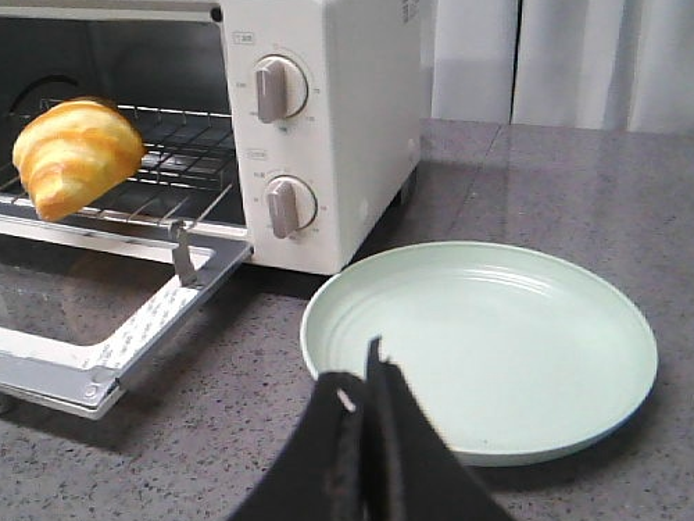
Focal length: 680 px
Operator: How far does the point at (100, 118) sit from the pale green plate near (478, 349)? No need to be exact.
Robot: around 11 in
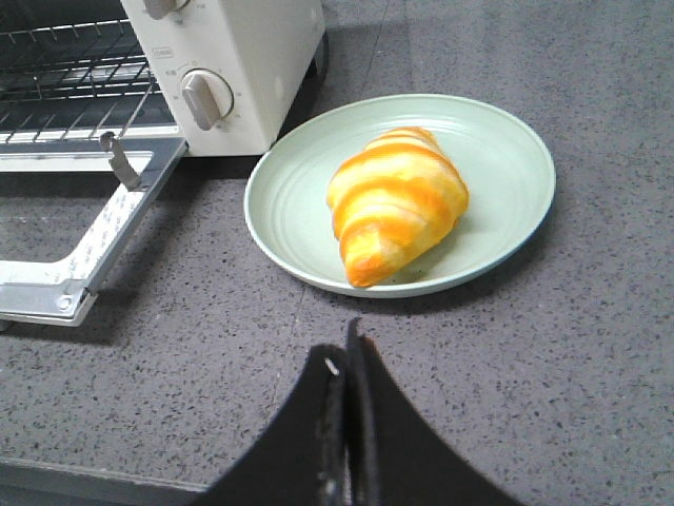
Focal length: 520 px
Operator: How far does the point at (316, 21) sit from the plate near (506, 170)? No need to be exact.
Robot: around 9 in
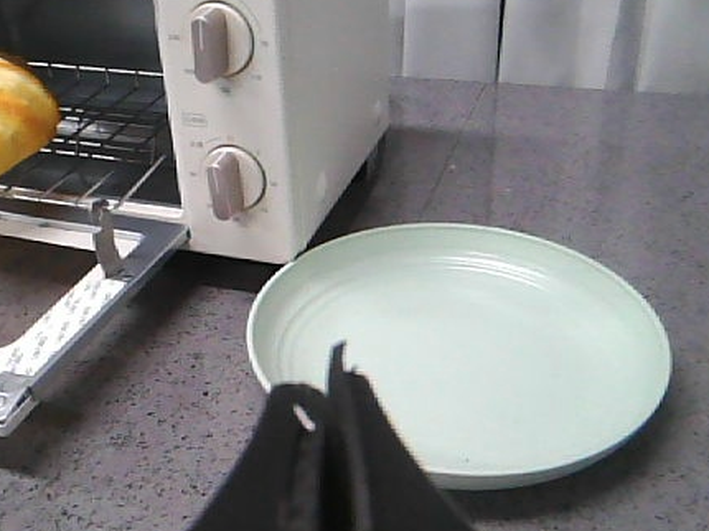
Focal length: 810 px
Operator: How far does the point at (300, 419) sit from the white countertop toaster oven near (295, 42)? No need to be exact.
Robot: around 13 in
